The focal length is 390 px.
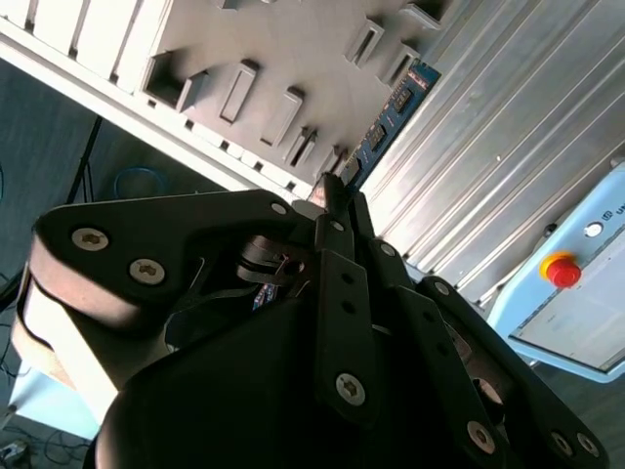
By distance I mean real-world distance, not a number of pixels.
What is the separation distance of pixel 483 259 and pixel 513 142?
0.139m

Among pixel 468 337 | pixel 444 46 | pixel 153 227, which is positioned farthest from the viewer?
pixel 444 46

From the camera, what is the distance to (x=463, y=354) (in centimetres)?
10.9

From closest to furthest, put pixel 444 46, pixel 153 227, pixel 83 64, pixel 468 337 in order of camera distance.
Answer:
1. pixel 153 227
2. pixel 468 337
3. pixel 444 46
4. pixel 83 64

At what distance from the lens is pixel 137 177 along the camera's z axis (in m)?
1.313

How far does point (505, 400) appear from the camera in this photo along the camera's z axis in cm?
9.7

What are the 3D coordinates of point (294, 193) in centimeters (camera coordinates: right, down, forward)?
(-1.8, -4.0, 41.7)

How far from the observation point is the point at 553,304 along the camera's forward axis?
1.417 ft

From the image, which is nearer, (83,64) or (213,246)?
(213,246)

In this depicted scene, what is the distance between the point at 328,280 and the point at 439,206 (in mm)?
351

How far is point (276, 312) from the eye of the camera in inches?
3.35

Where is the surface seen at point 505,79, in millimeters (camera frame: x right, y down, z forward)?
(176, -138, 347)

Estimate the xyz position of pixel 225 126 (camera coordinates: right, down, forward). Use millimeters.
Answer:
(-84, -102, 377)

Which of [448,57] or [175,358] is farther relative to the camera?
[448,57]

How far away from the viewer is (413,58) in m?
0.316

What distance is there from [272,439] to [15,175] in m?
1.659

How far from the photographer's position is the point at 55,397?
1.728 meters

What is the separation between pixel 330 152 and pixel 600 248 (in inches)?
11.48

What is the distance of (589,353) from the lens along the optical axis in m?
0.476

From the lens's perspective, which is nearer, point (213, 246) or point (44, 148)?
point (213, 246)

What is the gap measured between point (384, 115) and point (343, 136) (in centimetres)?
22.8

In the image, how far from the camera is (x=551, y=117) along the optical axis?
0.363m

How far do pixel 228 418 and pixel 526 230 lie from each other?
0.443 metres
